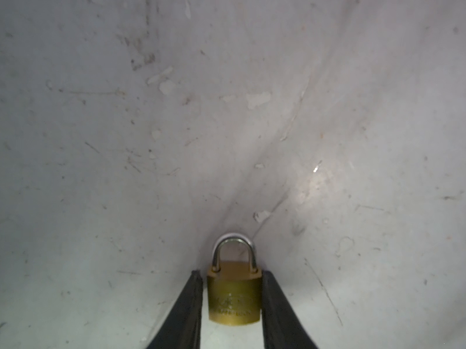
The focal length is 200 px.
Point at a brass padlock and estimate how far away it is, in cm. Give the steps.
Pixel: (233, 278)
Edges: (207, 279), (261, 279)
Size in the image = 261 - 207 = 54 px
Physical size: about 2.4 cm
Depth = focal length * physical size / size in the image = 200 * 2.4 / 54 = 8.9 cm
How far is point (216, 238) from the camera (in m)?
0.09
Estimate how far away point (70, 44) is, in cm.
7.5
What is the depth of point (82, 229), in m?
0.10
